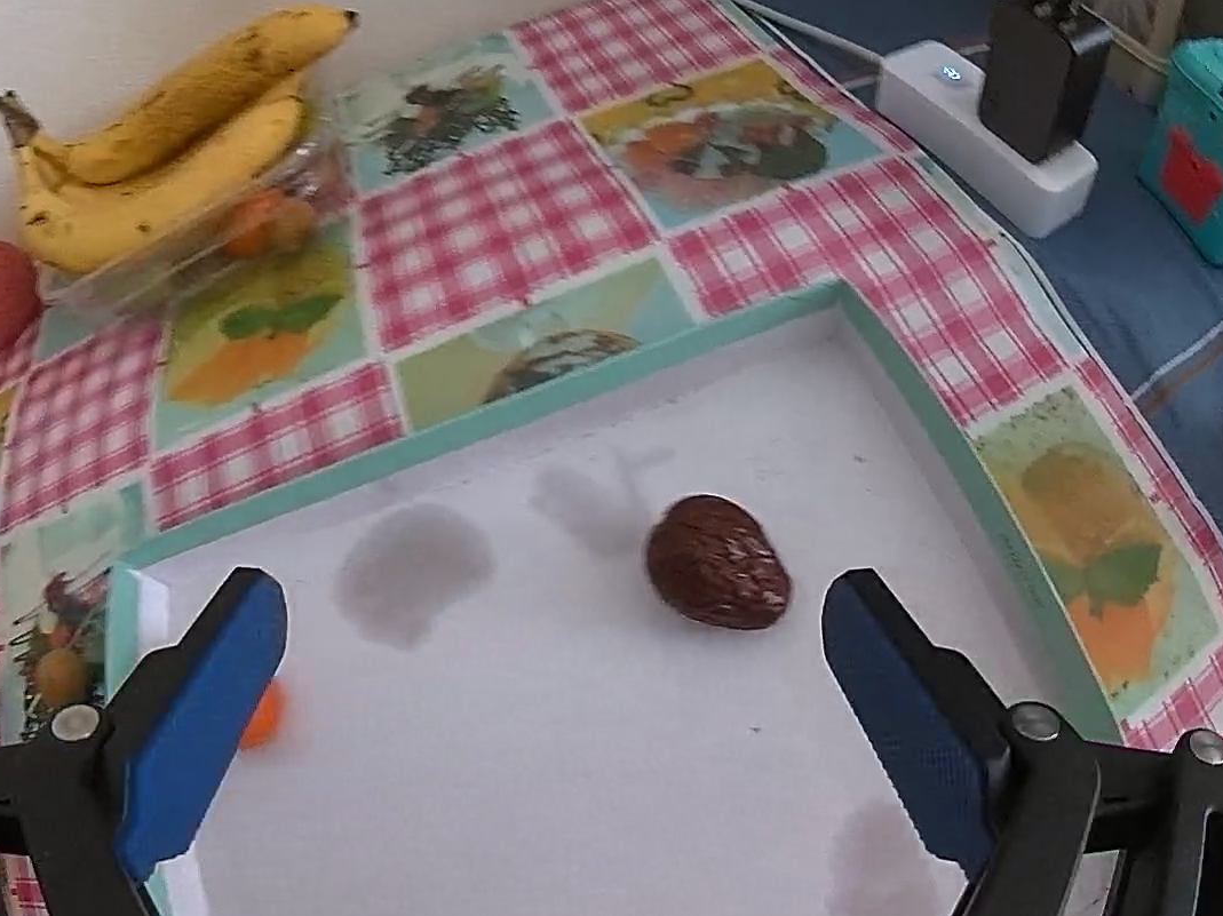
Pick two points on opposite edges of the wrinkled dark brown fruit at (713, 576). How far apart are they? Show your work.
Physical span: about 3.3 cm
Opposite edges: (685, 615), (756, 521)
Apparent span = sqrt((756 - 685)^2 + (615 - 521)^2) = 118 px
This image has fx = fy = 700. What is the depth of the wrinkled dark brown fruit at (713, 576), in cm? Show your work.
Depth = focal length * physical span / apparent span = 700 * 3.3 / 118 = 19.6 cm
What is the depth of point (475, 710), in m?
0.202
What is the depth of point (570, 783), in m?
0.183
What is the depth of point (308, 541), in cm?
24.7
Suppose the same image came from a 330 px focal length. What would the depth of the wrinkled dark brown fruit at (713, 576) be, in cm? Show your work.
Depth = focal length * physical span / apparent span = 330 * 3.3 / 118 = 9.2 cm
